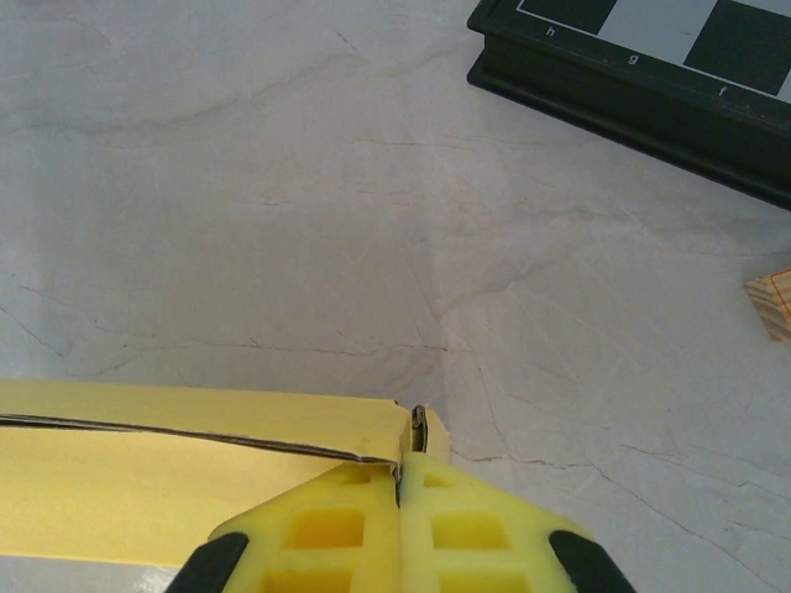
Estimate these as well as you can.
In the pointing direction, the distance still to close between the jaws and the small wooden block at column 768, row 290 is 12.6 cm.
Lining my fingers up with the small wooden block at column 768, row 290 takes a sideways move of 16.6 cm to the right.
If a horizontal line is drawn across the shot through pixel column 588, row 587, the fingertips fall above it.
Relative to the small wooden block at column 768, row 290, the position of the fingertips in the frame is lower.
